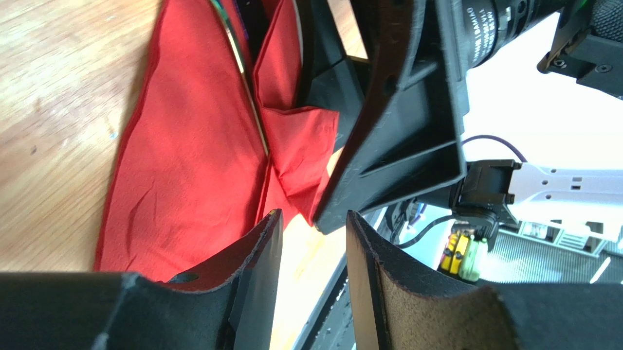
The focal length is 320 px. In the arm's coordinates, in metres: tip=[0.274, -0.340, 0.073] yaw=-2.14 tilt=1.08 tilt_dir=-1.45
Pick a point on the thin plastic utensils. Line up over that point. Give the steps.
Thin plastic utensils: pixel (246, 79)
Going straight down, the gripper lands at: (226, 192)
Error right in the picture ≈ 0.015 m
Error up in the picture ≈ 0.063 m
Picture right, in the arm's axes = (cos(yaw), sin(yaw)) = (cos(-2.14), sin(-2.14)) = (-0.539, -0.842)
Picture up, in the arm's axes = (-sin(yaw), cos(yaw)) = (0.842, -0.539)
Move = error right × picture right + error up × picture up = 0.015 × (-0.539, -0.842) + 0.063 × (0.842, -0.539) = (0.045, -0.047) m
New position = tip + move = (0.274, -0.340) + (0.045, -0.047) = (0.319, -0.387) m
Length of the move = √(0.045² + (-0.047)²) = 0.065 m
Lined up already (within 0.02 m)? 0.065 ≥ 0.02, so no
